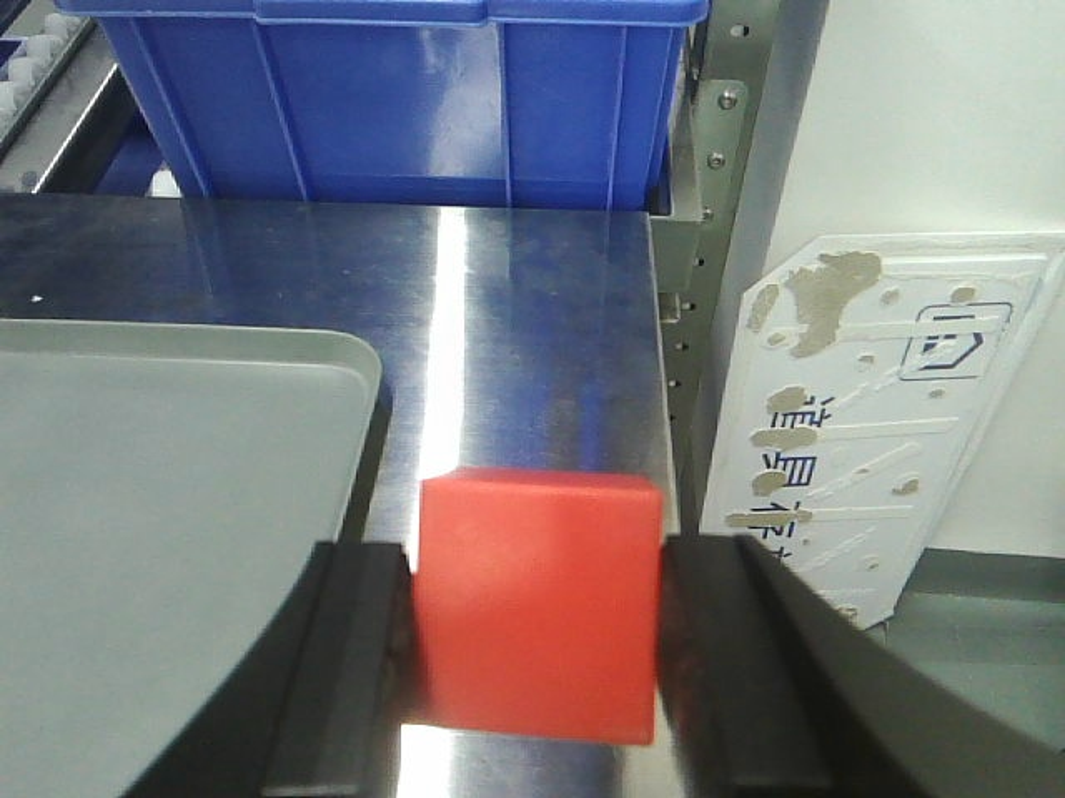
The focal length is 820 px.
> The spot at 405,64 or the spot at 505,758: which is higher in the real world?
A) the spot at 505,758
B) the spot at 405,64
B)
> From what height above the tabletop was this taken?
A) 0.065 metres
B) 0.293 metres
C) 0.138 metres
B)
